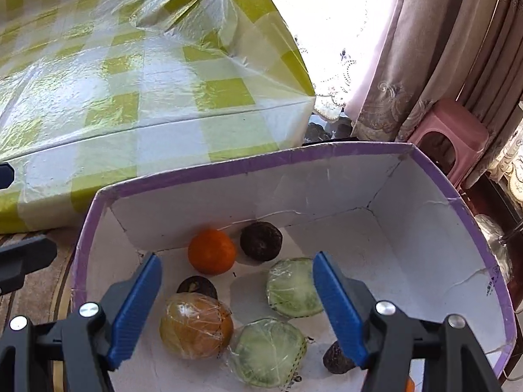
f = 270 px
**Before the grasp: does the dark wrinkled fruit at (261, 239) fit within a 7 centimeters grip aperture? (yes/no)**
yes

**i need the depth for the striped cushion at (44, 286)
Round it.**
Approximately 15 centimeters.

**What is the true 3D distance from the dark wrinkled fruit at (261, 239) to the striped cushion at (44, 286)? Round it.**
My estimate is 20 centimeters.

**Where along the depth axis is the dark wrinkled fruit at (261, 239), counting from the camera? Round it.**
Its depth is about 26 centimeters.

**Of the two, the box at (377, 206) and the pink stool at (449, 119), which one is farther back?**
The pink stool is the more distant one.

